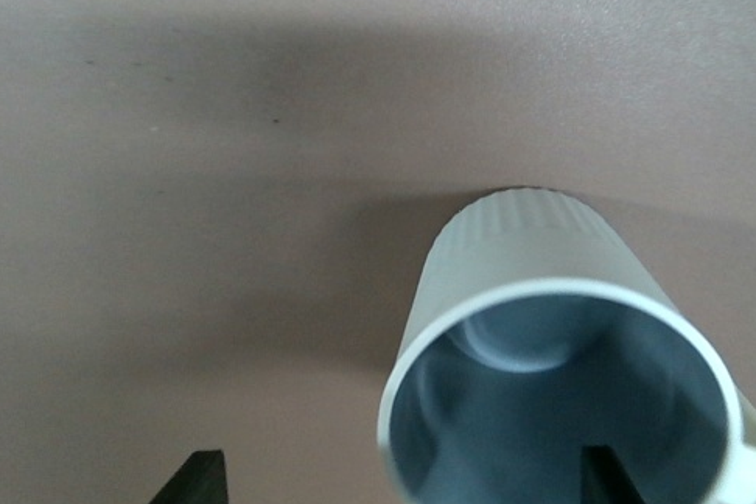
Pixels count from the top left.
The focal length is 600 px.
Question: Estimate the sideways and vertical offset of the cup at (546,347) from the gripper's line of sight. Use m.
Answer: right 0.051 meters, up 0.009 meters

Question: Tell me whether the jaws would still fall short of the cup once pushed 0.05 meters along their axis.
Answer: yes

